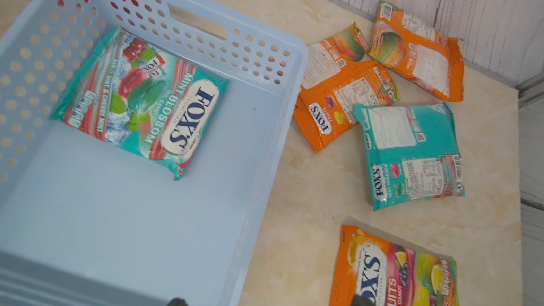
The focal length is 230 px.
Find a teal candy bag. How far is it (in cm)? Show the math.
Position in the image: (412, 154)
Endpoints: (402, 107), (417, 198)
Apparent size = sqrt((417 - 402)^2 + (198 - 107)^2) = 92 px
True size: about 11.9 cm
Depth = focal length * true size / apparent size = 230 * 11.9 / 92 = 29.8 cm
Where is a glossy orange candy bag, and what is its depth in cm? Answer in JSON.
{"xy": [405, 279], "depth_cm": 27.4}
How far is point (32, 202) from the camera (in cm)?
23.5
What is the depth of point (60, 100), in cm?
24.9
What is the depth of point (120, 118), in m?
0.258
